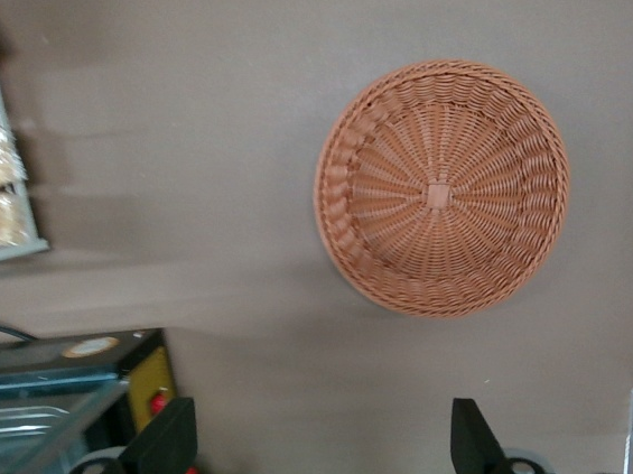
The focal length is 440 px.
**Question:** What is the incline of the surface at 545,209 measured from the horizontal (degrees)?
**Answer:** around 52 degrees

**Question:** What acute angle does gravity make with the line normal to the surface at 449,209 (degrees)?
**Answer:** around 1 degree

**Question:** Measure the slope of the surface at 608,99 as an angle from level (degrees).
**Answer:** around 0 degrees

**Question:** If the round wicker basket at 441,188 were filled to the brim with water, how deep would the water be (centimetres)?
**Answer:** around 4.6 cm

